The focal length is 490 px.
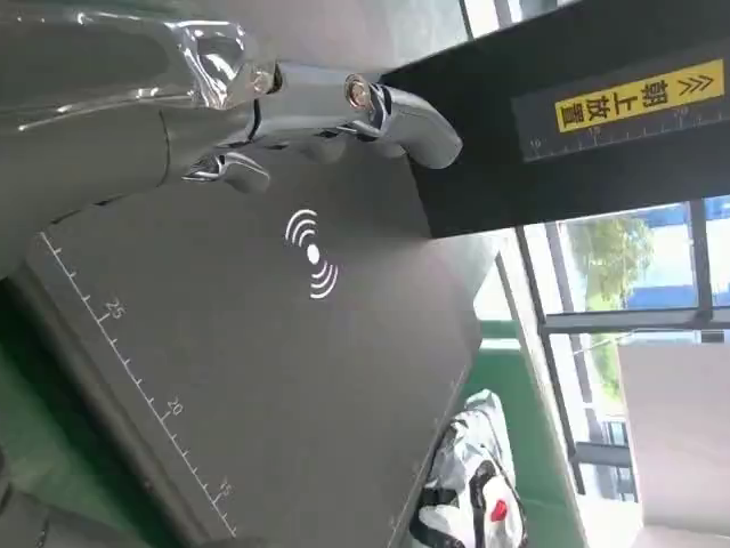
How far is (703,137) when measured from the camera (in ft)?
1.039

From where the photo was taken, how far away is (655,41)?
305 millimetres

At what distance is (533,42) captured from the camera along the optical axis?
33.6 centimetres

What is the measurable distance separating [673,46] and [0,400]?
1.261 ft

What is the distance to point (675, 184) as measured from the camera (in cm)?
33.6

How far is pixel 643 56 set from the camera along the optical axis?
31.1cm

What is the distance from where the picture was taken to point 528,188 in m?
0.383

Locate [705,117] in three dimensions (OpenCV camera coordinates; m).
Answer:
(0.209, -0.096, 0.311)

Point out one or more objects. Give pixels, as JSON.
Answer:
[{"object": "parcel", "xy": [477, 491]}]

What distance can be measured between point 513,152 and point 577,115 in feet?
0.163

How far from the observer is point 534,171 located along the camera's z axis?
1.230 feet

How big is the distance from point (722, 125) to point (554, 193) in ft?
0.344

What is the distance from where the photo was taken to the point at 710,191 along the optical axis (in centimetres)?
32.9

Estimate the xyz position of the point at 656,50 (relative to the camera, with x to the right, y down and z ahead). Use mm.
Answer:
(177, -136, 307)
